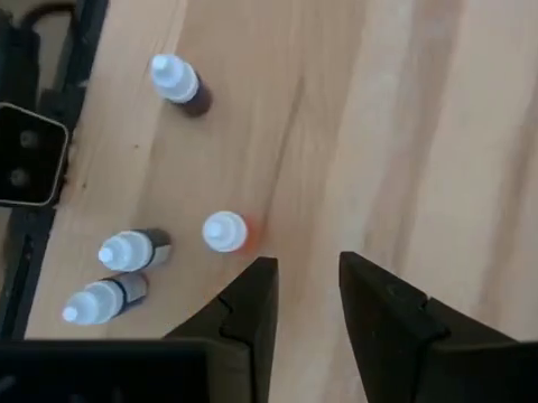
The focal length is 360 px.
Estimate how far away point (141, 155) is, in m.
0.190
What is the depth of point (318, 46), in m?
0.184
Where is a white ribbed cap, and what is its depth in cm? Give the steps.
Location: (174, 76)
Opposite edges: (152, 57), (192, 97)
Size in the image = sqrt((192 - 152)**2 + (97 - 57)**2) = 57 px
Actual size ~ 2.4 cm
Depth = focal length * actual size / size in the image = 360 * 2.4 / 57 = 15.2 cm
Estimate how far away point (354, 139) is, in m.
0.180
